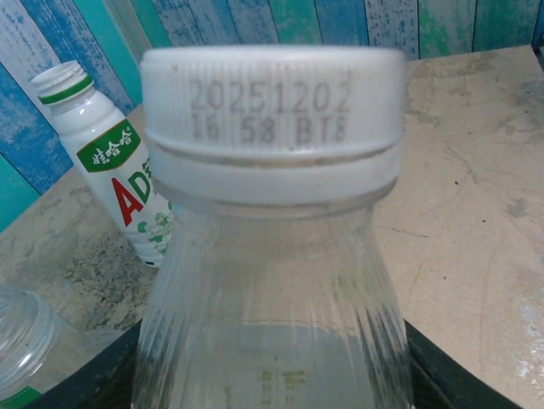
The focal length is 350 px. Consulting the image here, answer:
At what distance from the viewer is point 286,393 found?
0.060 meters

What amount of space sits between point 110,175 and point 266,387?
26.1 centimetres

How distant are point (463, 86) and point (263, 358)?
50.1 centimetres

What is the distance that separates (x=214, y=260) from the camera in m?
0.063

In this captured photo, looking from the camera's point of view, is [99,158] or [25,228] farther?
[25,228]

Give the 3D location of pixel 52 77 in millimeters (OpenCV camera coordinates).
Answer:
(-154, -89, 240)

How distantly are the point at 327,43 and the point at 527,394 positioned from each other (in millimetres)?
591

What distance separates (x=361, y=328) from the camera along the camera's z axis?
0.209 ft

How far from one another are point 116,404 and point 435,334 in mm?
231

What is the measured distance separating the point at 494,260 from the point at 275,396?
0.266m

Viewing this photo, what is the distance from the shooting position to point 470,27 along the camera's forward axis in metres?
0.546

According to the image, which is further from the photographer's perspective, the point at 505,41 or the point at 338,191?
the point at 505,41

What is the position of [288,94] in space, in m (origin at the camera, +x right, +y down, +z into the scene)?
(0.002, -0.016, 0.050)

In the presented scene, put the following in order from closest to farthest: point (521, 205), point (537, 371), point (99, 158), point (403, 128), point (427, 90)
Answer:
point (537, 371) < point (99, 158) < point (521, 205) < point (403, 128) < point (427, 90)

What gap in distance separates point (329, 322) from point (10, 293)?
148mm

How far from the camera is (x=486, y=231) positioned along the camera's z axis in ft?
0.940

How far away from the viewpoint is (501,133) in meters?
0.367

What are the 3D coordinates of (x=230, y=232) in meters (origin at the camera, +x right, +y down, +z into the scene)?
(-0.007, 0.005, 0.060)

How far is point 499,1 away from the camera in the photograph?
0.512 meters

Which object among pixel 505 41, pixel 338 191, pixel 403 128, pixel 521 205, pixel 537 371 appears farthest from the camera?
pixel 505 41

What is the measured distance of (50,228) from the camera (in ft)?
1.570

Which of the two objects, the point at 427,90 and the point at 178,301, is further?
the point at 427,90

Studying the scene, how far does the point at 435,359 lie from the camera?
0.064m
